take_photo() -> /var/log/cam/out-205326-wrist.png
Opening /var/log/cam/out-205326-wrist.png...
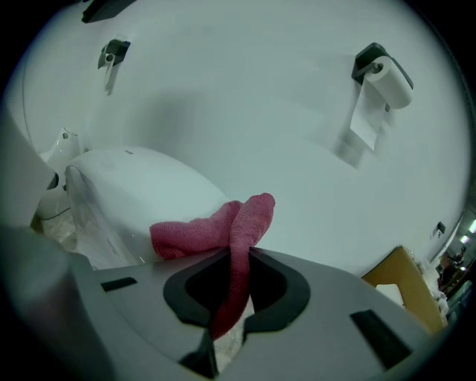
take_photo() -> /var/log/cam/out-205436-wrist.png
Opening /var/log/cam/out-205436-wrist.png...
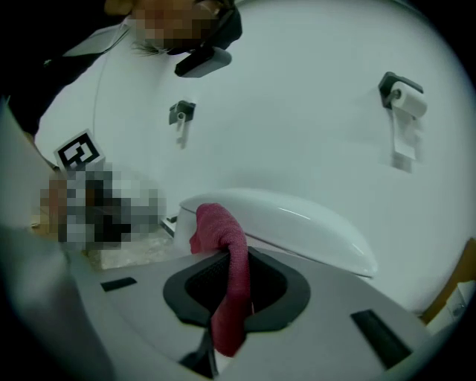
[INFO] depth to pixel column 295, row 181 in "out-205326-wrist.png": 29.5 cm
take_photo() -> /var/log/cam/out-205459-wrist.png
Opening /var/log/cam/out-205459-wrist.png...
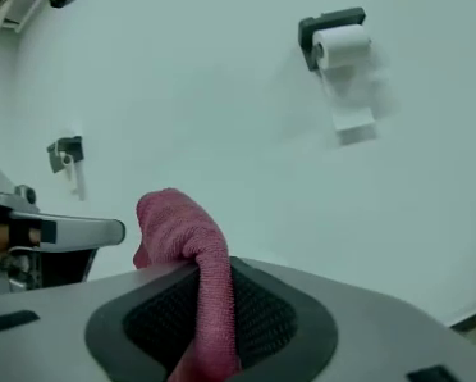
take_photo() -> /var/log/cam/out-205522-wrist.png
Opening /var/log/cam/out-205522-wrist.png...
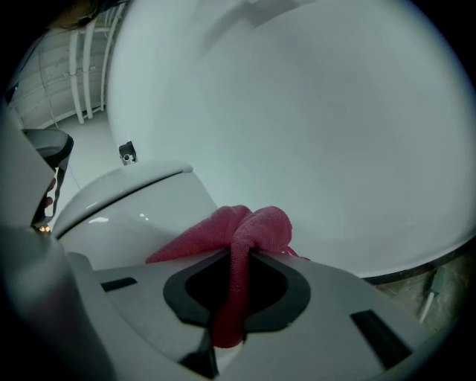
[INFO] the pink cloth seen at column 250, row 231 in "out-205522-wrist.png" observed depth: 10.1 cm
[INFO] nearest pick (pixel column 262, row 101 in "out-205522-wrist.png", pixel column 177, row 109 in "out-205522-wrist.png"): Pixel column 262, row 101 in "out-205522-wrist.png"
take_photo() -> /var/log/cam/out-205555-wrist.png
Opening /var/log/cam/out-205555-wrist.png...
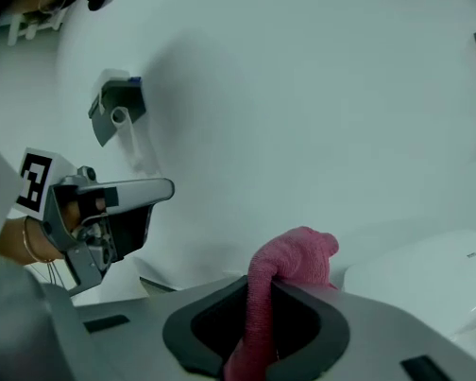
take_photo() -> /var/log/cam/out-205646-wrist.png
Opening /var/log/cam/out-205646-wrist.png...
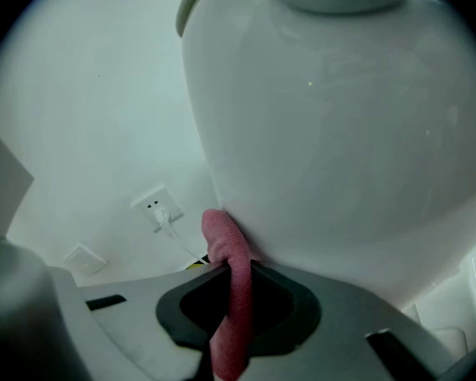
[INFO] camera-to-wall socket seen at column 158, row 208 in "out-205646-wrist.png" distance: 24.8 cm
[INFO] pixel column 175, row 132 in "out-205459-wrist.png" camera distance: 57.1 cm
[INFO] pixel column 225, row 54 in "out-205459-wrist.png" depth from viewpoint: 48.4 cm
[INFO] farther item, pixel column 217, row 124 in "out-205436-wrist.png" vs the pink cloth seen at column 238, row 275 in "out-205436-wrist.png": Pixel column 217, row 124 in "out-205436-wrist.png"
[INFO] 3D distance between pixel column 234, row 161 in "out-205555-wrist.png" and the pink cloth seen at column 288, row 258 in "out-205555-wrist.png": 27.4 cm
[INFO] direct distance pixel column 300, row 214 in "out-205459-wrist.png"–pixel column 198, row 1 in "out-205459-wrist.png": 76.1 cm
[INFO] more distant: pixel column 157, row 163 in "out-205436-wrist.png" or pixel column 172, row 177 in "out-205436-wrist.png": Pixel column 157, row 163 in "out-205436-wrist.png"
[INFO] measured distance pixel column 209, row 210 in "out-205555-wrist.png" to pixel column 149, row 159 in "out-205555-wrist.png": 25.6 cm
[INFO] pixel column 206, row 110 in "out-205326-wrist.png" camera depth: 26.9 cm
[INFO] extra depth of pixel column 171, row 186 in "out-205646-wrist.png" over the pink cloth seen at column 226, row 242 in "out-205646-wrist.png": 15.2 cm
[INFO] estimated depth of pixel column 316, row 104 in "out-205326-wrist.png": 20.4 cm
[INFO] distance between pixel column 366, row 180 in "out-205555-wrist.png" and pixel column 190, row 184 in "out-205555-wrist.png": 44.9 cm
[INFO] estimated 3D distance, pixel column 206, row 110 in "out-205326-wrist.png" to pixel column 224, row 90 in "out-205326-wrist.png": 7.3 cm
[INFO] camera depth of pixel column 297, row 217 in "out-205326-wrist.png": 33.9 cm
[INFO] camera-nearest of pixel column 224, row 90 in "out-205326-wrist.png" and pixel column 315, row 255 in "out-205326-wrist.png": Pixel column 224, row 90 in "out-205326-wrist.png"
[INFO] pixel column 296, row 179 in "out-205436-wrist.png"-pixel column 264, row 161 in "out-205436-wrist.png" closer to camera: Pixel column 296, row 179 in "out-205436-wrist.png"
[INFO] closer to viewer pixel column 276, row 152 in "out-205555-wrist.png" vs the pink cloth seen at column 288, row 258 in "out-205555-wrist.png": The pink cloth seen at column 288, row 258 in "out-205555-wrist.png"
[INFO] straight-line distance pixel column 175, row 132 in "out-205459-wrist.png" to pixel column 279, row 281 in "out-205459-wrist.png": 57.8 cm
